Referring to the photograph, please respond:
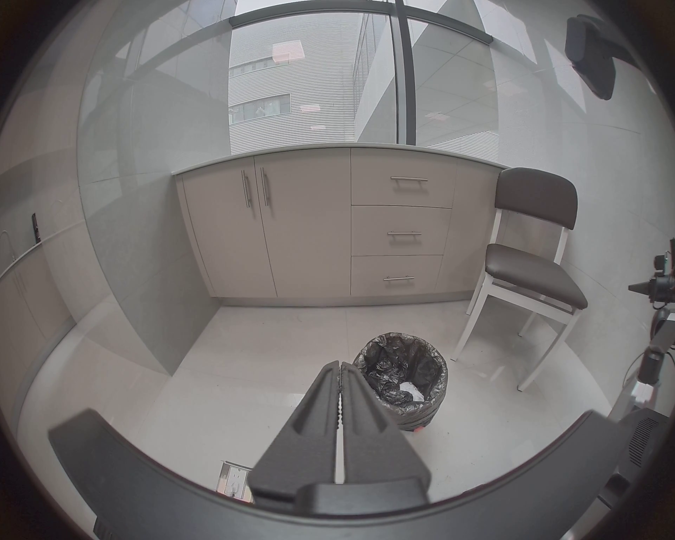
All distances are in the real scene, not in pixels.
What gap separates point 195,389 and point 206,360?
15.1 centimetres

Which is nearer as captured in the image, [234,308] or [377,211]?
[377,211]

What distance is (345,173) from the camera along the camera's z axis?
25.32 inches

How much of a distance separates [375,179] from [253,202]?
498 millimetres

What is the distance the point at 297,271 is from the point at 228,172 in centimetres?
52.7

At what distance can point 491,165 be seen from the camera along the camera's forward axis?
1.951 ft

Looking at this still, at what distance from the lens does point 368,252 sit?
80.1 cm

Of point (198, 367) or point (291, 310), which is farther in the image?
point (291, 310)

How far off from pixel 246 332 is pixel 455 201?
1.165m

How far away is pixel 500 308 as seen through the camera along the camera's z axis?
907 mm

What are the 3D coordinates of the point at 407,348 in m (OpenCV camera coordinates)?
(0.204, 0.230, 0.489)

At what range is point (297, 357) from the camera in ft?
2.356

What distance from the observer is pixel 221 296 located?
912 millimetres

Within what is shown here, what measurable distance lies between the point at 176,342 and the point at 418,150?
129.9 cm

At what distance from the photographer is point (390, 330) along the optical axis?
850 millimetres

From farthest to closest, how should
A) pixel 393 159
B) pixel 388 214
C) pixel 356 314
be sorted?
pixel 356 314 → pixel 388 214 → pixel 393 159

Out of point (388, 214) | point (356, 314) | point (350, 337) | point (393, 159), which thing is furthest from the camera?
point (356, 314)

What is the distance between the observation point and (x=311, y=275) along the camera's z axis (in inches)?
33.68

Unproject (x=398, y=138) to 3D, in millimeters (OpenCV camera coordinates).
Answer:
(379, -820, 959)

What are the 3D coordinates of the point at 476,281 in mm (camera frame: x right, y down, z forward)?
(789, 64, 882)

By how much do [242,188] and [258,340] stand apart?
0.684m

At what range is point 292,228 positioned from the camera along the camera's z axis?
745 mm

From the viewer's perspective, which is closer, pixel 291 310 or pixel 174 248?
pixel 174 248
